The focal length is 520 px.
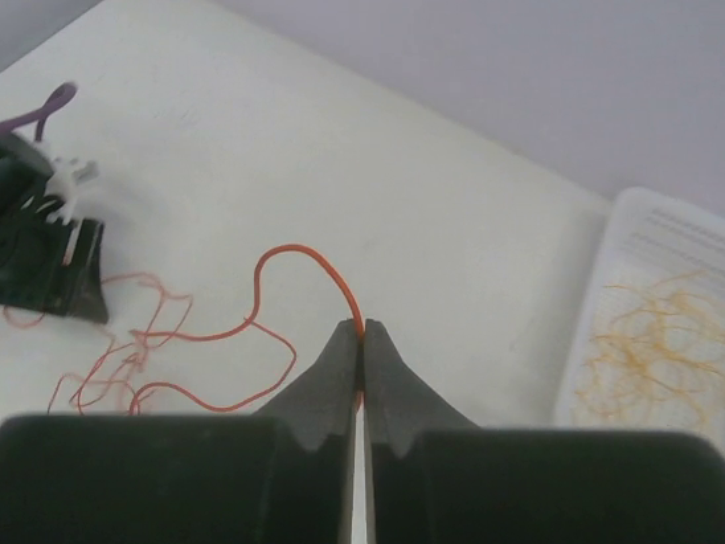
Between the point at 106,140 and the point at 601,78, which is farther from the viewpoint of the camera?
the point at 106,140

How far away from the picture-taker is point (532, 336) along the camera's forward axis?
2.074 feet

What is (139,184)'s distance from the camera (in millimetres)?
674

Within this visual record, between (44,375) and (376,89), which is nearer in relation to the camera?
(44,375)

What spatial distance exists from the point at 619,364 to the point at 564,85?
35.2 cm

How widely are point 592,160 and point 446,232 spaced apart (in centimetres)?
23.0

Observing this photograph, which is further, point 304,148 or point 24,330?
point 304,148

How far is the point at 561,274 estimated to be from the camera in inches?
26.71

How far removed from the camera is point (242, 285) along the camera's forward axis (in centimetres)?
62.2

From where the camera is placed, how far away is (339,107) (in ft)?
2.544

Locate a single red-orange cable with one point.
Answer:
(295,248)

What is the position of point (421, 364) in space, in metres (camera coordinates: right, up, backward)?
(0.068, -0.107, -0.598)

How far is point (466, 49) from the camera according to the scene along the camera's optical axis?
68.2cm

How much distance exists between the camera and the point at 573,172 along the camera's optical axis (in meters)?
0.744

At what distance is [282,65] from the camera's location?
2.641ft

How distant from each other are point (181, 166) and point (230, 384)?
31.2 cm

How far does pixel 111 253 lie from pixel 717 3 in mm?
706

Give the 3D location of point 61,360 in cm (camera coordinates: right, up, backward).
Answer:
(-32.8, -9.7, -55.7)
